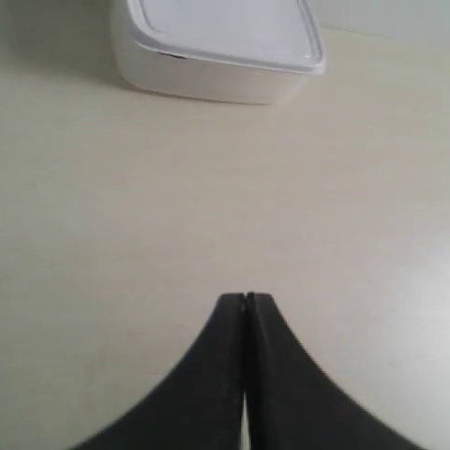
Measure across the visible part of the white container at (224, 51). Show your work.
True span ≈ 19.4 cm
Edges: (114, 52), (323, 52)
Span in pixels = 323 - 114 = 209 px
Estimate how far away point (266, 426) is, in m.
0.065
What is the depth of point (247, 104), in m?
0.455
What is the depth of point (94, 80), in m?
0.390
